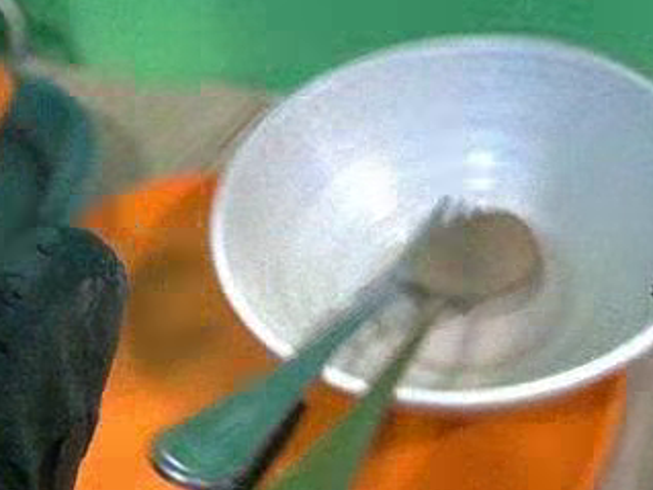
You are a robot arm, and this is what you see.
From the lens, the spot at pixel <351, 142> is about 294 mm away.
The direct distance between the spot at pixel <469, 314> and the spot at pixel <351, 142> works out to 74 mm.
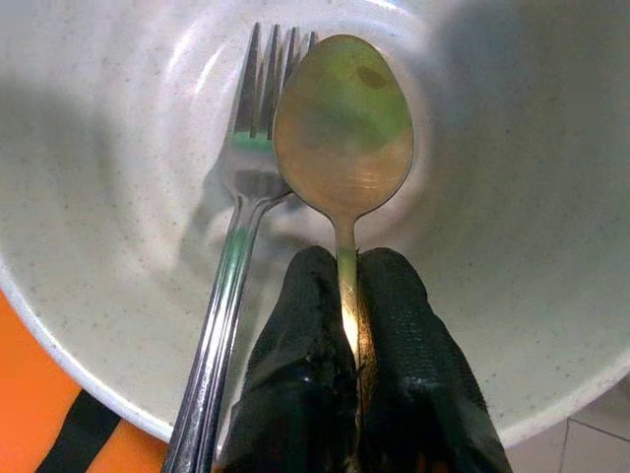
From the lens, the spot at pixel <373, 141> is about 112 mm away.
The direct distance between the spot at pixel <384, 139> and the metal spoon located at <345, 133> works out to 11 mm.
